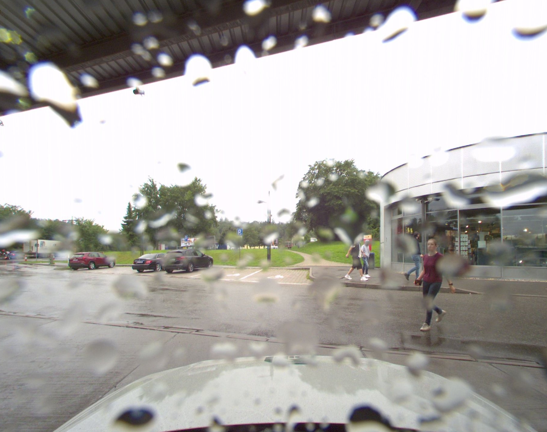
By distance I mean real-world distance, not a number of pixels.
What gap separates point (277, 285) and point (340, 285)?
2.60 m

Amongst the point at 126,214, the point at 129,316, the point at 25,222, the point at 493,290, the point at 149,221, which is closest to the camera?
the point at 129,316

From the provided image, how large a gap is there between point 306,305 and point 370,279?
5.05 m

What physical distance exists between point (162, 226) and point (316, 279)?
1912 inches

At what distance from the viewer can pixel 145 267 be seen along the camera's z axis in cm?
2151

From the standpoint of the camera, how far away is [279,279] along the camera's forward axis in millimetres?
14406

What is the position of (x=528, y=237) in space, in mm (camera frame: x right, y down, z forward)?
(19737, 1654, 21967)

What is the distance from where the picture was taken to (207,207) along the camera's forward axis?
53.2 m

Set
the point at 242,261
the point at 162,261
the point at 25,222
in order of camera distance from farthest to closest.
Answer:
the point at 25,222 → the point at 242,261 → the point at 162,261

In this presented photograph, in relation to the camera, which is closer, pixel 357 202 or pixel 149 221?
pixel 357 202

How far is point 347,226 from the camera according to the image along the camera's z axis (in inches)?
1688

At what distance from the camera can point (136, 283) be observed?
21347mm

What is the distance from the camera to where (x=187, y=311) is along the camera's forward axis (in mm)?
7062

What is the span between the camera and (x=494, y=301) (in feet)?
24.5

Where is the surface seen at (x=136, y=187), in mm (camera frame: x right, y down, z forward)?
(-26280, -5123, 58274)

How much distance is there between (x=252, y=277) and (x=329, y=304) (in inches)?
354

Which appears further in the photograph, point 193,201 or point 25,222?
point 25,222

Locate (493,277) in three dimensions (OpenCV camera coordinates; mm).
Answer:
(8809, 2433, 11262)

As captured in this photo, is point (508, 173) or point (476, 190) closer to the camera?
point (508, 173)

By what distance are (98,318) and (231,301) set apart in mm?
3198

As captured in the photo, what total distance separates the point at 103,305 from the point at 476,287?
11530 mm

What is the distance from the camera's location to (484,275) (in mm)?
11460

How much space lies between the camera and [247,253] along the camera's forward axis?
29.7 meters
